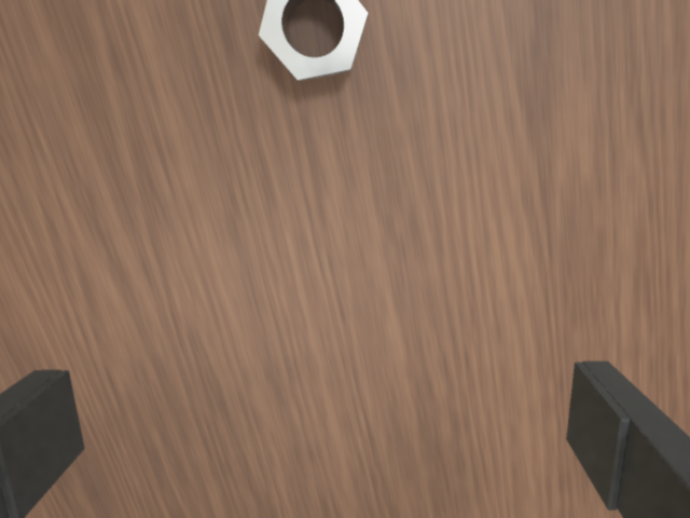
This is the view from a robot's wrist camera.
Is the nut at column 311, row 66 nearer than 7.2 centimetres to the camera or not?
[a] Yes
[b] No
[b]
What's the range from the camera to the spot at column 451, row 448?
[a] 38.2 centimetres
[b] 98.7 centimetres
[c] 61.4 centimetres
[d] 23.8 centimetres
[d]
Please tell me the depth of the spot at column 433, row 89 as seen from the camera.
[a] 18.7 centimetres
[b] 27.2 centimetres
[a]
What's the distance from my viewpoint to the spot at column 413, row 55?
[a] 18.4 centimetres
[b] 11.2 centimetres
[a]
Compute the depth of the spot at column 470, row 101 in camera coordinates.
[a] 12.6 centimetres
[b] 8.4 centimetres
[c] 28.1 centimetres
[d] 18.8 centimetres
[d]
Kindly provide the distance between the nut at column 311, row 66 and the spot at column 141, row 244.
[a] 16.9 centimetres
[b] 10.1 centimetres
[b]
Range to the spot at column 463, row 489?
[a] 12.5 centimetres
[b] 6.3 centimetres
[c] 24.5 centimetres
[c]
